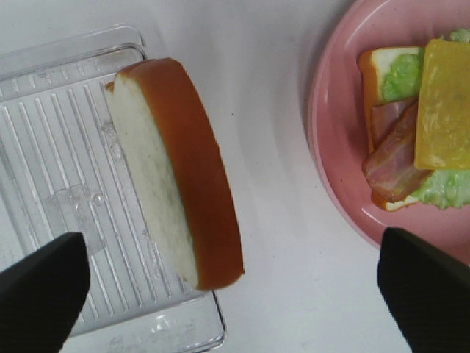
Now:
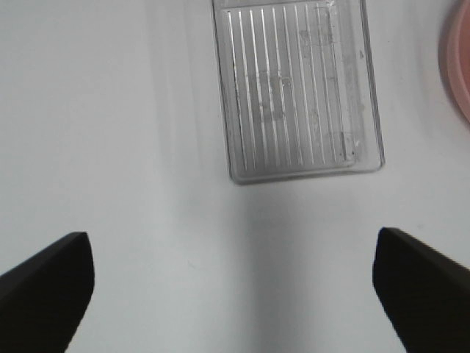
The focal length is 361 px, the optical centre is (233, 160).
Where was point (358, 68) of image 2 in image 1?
hidden
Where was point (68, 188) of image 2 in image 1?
out of view
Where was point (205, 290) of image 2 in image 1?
out of view
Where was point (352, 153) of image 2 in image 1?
hidden
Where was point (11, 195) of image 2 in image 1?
out of view
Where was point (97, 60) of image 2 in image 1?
out of view
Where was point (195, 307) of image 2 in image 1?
out of view
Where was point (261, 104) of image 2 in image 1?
hidden
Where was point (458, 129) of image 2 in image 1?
[339, 217]
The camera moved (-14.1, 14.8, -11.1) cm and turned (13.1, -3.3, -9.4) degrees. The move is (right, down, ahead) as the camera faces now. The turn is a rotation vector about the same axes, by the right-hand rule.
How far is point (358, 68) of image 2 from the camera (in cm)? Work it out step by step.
Same point in image 1: hidden, so can't triangulate
Depth by eye ≈ 36.3 cm
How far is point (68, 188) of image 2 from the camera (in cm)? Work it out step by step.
Same point in image 1: out of view, so can't triangulate
Depth by eye ≈ 34.7 cm
